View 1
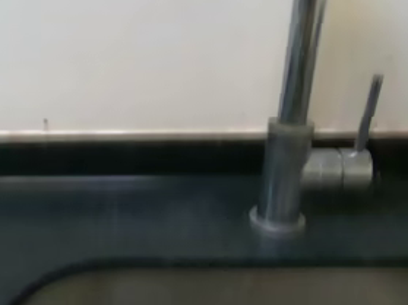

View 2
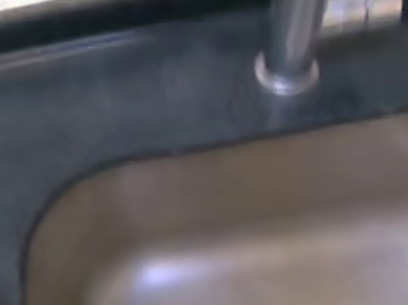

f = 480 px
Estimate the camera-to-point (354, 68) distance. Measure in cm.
about 36 centimetres
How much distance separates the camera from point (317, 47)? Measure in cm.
about 37 centimetres
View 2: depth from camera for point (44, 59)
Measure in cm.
about 36 centimetres
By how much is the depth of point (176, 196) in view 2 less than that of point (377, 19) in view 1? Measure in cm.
7 centimetres
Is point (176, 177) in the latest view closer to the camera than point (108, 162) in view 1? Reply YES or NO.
YES
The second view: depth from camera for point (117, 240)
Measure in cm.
about 37 centimetres
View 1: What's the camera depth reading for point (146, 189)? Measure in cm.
about 42 centimetres
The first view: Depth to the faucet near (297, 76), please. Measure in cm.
about 35 centimetres
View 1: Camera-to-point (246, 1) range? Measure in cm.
about 40 centimetres
